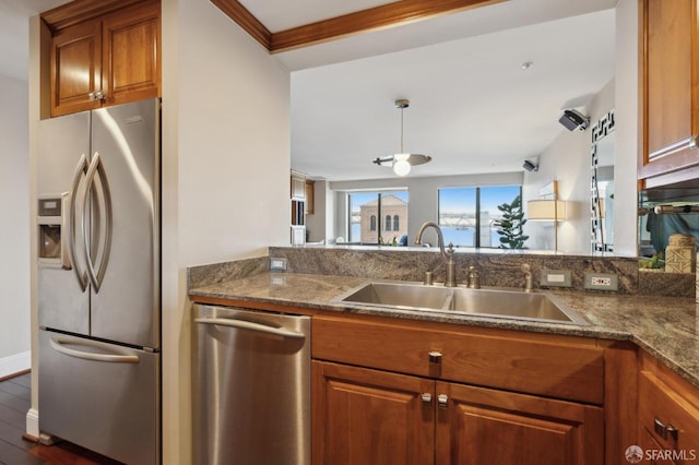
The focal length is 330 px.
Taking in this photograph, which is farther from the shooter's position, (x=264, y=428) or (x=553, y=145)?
(x=553, y=145)

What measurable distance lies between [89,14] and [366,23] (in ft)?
4.71

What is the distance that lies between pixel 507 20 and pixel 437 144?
10.3ft

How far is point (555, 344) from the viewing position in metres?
1.01

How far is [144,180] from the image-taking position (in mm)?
1512

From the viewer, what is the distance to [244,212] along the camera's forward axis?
1893 millimetres

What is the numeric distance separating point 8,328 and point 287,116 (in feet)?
9.04

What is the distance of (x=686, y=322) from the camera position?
41.4 inches

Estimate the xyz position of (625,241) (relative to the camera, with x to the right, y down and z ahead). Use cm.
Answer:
(130, 4, 155)

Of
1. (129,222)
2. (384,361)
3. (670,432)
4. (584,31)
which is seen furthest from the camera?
(584,31)

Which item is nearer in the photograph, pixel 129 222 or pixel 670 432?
pixel 670 432

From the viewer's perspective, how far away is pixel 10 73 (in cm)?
255

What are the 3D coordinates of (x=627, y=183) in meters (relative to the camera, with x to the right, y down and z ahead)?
(1.28, -0.22, 1.52)

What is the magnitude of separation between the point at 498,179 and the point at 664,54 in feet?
20.9

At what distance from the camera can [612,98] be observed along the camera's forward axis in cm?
261

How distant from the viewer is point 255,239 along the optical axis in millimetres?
1990

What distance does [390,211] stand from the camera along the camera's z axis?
842 centimetres

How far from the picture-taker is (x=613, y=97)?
2.60 meters

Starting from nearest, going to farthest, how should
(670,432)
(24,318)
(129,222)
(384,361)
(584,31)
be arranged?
(670,432) → (384,361) → (129,222) → (584,31) → (24,318)

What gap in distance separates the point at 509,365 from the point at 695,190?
1.00 metres

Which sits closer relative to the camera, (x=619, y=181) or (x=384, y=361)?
(x=384, y=361)

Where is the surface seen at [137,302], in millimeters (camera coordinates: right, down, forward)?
(-989, 328, 1535)

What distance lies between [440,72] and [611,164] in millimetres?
1474
